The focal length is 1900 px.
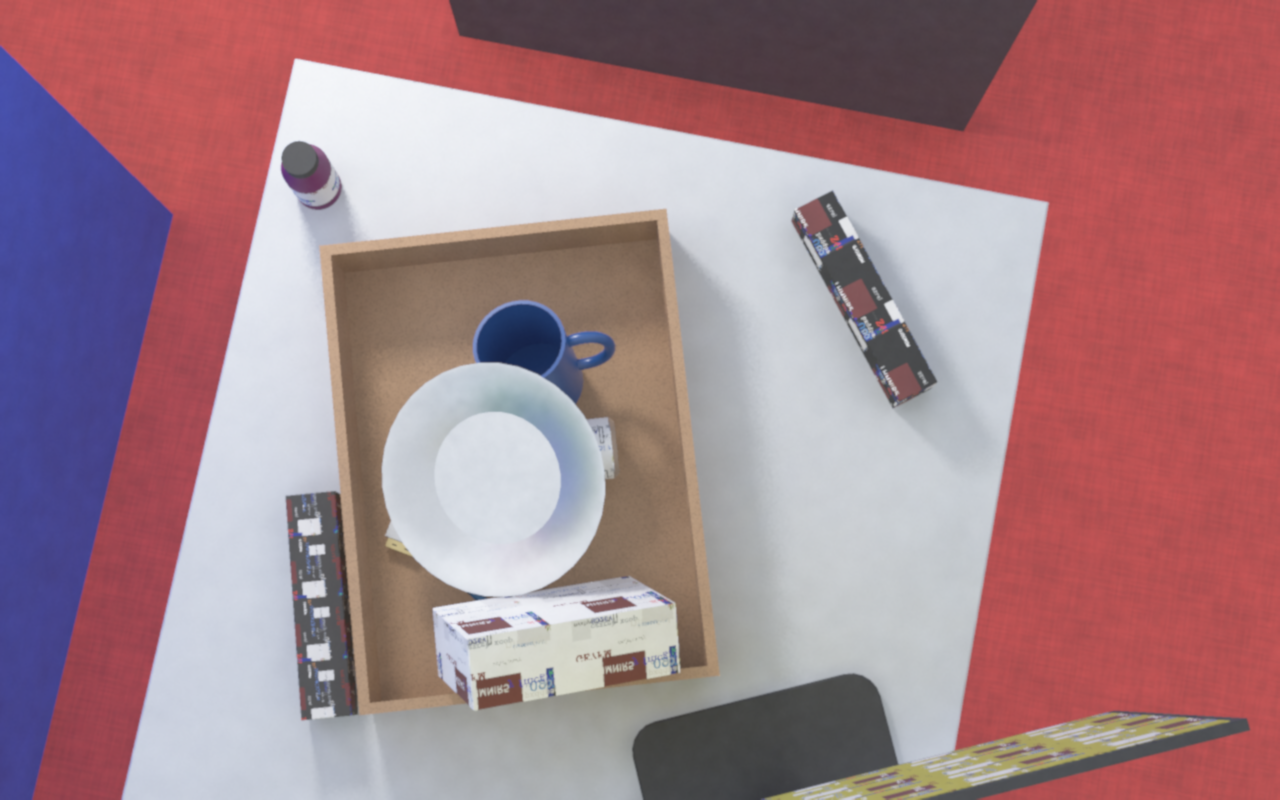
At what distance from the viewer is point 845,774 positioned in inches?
64.03

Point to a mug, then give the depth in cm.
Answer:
(538, 345), 168.4 cm

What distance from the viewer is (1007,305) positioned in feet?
5.564

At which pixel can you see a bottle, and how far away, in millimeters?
(310, 175), 1630 millimeters

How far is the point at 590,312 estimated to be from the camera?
1694mm

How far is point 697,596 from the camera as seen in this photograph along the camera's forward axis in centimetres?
165.1

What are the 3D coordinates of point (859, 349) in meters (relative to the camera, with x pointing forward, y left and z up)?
(1.691, -0.195, 0.045)

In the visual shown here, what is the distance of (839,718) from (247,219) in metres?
1.331

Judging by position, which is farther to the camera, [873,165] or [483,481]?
[873,165]

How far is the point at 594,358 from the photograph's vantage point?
1.645 m

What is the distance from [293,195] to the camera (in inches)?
67.51

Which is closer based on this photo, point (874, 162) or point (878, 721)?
point (878, 721)

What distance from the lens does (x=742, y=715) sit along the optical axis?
64.34 inches

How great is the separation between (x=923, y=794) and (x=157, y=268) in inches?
65.37

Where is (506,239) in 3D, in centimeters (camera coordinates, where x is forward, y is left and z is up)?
(164.3, 11.5, 13.9)

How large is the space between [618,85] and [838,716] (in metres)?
1.258

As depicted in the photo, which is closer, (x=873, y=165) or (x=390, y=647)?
(x=390, y=647)

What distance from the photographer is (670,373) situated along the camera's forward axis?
1686 millimetres

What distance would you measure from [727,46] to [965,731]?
95.6cm
